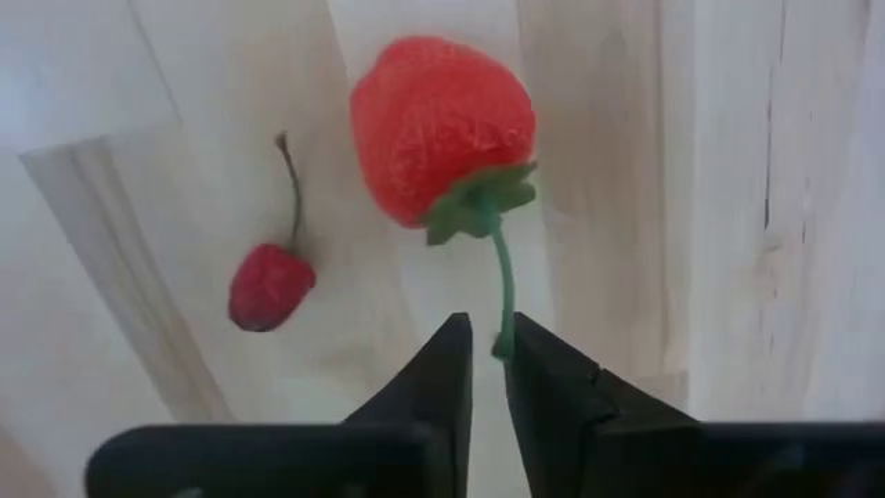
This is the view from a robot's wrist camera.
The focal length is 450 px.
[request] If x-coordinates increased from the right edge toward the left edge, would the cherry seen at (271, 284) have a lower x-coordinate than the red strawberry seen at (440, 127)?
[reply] no
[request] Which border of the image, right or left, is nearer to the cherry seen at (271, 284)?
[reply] left
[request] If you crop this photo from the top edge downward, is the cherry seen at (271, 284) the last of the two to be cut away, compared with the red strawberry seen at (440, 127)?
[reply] yes
